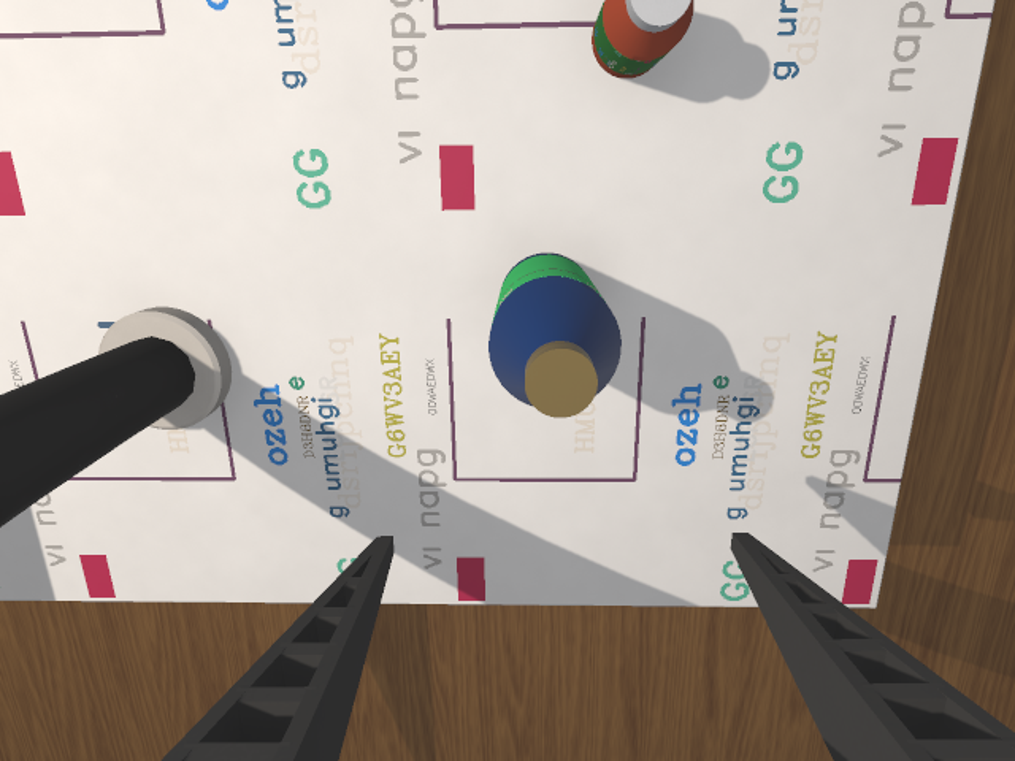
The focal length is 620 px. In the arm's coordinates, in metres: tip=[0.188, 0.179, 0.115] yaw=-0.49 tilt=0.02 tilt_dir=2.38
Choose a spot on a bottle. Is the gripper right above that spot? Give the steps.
Bottle: pixel (559, 324)
Where the gripper would land: (546, 392)
Gap right in the picture ≈ 0.006 m
Gap up in the picture ≈ 0.023 m
Picture right, in the arm's axes = (cos(yaw), sin(yaw)) = (cos(-0.49), sin(-0.49)) = (0.882, -0.471)
Picture up, in the arm's axes = (-sin(yaw), cos(yaw)) = (0.471, 0.882)
Move = gap right × picture right + gap up × picture up = 0.006 × (0.882, -0.471) + 0.023 × (0.471, 0.882) = (0.016, 0.017) m
Target = tip + move = (0.188, 0.179) + (0.016, 0.017) = (0.204, 0.196) m
Distance to move = √(0.016² + 0.017²) = 0.023 m
Lined up (within 0.02 m)? 0.023 ≥ 0.02, so no
